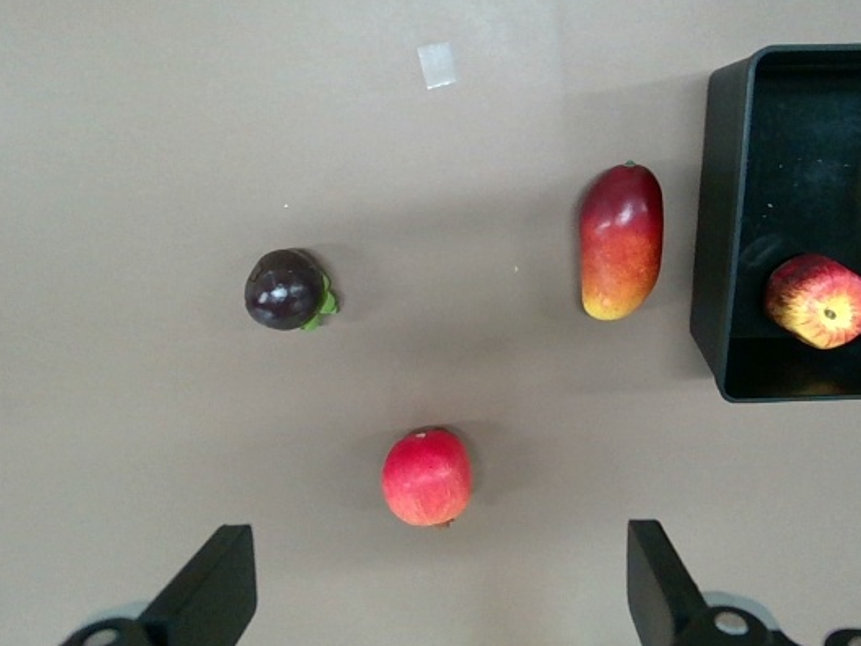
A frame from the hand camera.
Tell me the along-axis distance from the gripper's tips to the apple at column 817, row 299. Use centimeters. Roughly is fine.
30 centimeters

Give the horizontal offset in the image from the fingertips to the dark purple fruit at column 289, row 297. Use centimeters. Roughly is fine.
14 centimeters to the left

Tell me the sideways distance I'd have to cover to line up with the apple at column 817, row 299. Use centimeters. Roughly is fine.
25 centimeters to the right

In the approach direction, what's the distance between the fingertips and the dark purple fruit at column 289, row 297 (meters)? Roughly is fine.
0.31 meters

